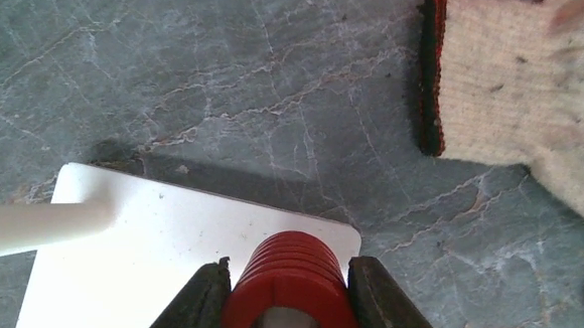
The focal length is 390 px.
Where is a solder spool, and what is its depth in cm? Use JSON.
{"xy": [292, 281], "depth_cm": 7.8}
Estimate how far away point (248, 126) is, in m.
0.164
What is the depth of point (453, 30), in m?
0.148
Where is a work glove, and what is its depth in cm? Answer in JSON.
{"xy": [512, 67], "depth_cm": 14.8}
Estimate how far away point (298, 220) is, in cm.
14.7
